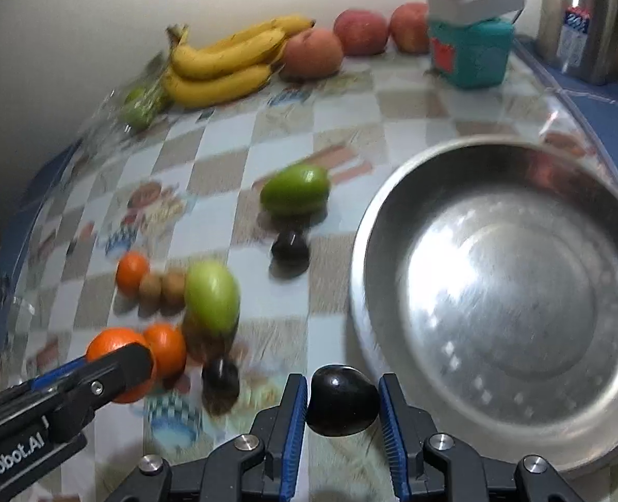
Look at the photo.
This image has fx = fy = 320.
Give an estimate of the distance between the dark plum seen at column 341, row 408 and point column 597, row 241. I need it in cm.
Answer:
23.1 centimetres
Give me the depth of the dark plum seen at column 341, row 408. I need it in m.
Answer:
0.100 metres
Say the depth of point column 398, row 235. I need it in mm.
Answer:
201 millimetres
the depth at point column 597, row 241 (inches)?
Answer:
6.7 inches
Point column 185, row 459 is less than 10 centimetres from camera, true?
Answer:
no
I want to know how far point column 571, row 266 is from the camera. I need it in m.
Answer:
0.169 metres
